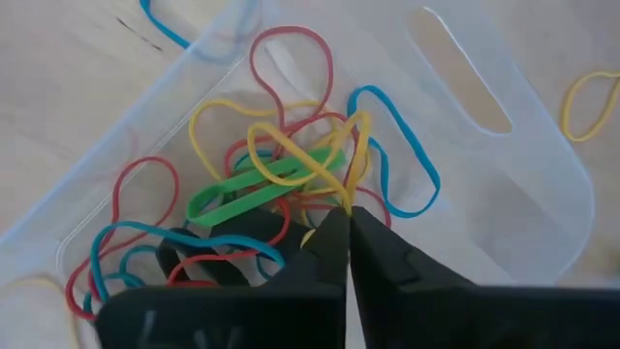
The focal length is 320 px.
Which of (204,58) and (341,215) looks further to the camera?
(204,58)

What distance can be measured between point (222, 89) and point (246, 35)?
0.090ft

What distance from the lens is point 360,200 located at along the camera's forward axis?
0.562ft

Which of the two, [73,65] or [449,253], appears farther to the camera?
[449,253]

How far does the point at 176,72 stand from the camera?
142 millimetres

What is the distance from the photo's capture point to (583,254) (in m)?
0.22

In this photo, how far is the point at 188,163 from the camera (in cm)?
14.9

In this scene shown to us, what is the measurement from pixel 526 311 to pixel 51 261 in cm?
18.3

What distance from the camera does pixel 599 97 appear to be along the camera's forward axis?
7.81 inches

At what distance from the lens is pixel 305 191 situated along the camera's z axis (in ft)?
0.49

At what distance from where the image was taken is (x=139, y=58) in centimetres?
13.8

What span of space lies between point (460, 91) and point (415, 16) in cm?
4.8

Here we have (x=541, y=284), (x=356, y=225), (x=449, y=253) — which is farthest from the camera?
(x=541, y=284)

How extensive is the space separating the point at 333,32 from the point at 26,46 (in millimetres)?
132

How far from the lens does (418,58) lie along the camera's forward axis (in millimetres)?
167

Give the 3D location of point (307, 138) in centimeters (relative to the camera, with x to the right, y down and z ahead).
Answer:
(0.0, -1.8, 15.8)

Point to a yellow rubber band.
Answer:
[357,154]

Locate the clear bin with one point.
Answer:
(484,145)

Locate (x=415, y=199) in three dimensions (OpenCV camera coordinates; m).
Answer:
(0.062, 0.015, 0.181)
